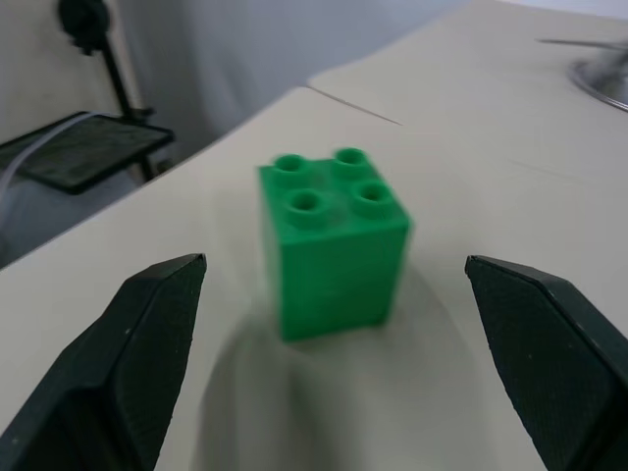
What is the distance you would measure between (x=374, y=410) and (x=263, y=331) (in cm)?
3.8

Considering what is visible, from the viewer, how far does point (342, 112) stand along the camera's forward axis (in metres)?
0.25

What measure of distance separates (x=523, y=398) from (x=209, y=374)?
0.245ft

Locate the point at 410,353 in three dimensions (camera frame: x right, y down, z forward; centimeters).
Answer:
(2.7, 3.3, 10.9)

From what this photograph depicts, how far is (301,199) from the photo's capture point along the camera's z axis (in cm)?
9.8

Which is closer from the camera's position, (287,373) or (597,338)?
(597,338)

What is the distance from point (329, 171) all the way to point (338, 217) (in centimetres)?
2.1

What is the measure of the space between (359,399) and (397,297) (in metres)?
0.04

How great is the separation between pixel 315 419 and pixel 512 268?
5.9cm

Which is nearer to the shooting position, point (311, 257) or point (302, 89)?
point (311, 257)

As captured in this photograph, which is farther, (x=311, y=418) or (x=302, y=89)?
(x=302, y=89)

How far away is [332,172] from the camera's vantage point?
0.367 ft

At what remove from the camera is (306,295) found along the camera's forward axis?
0.10m

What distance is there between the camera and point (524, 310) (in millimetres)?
76

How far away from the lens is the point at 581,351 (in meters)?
0.06

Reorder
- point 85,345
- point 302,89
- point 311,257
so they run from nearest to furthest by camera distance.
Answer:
point 85,345
point 311,257
point 302,89

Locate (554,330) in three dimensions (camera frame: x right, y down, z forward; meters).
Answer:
(0.042, 0.016, 0.067)

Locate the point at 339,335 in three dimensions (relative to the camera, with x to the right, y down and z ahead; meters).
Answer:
(0.007, 0.029, 0.114)

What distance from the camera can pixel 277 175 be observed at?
0.11 meters

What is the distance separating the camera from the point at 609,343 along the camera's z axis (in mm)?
61

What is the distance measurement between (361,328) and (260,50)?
0.81 m

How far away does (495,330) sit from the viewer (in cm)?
8.8

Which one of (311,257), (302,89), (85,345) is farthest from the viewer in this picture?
(302,89)
